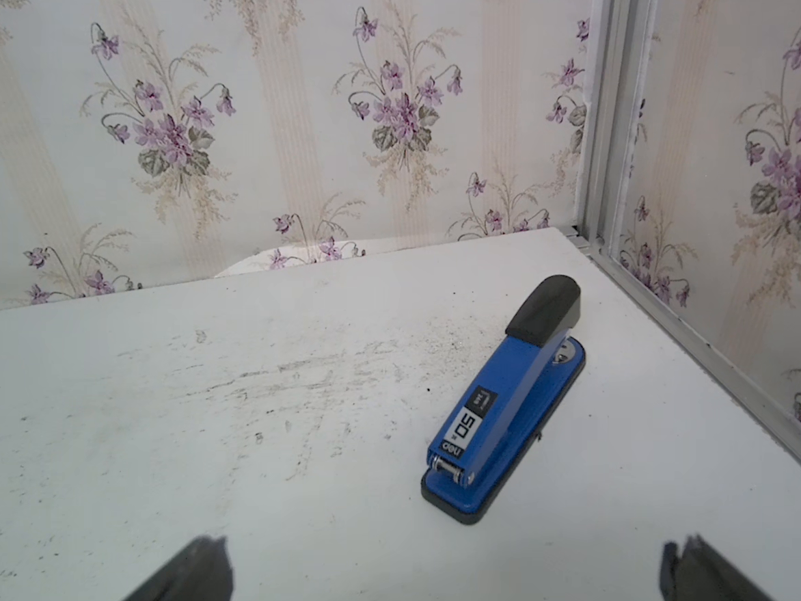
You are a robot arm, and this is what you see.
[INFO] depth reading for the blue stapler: 0.238 m.
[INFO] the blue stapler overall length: 0.150 m.
